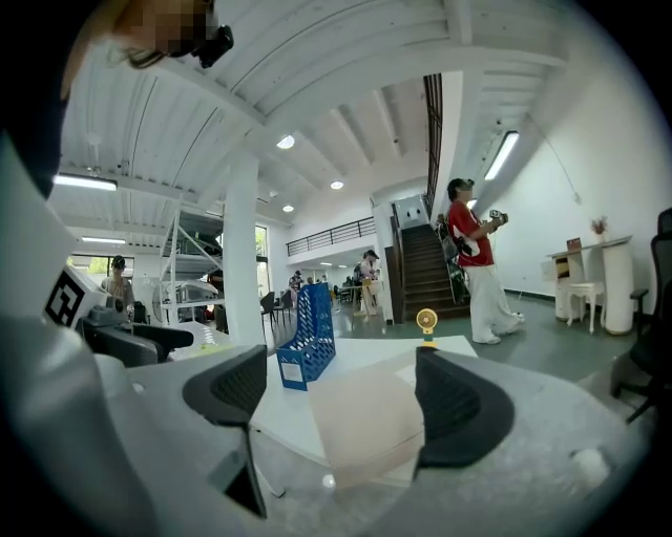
Question: I want the one farther from the camera, the spot at (x=243, y=186) or the spot at (x=424, y=133).
Answer: The spot at (x=424, y=133).

Question: Depth estimate for the spot at (x=332, y=193), please. Roughly is fine.
Answer: 7.4 m.

Question: The spot at (x=333, y=173): how much farther than the spot at (x=234, y=245)? Roughly is fine.
Answer: 5.3 m.

Question: Looking at this photo, what's the depth of the spot at (x=351, y=209)? Roughly is fine.
Answer: 7.1 m.

Question: The spot at (x=252, y=219) — depth? Roughly is fine.
Answer: 1.5 m.

Question: Work out how far the spot at (x=351, y=209) is from the spot at (x=332, y=193). Roughly is fine.
Answer: 1.4 m.

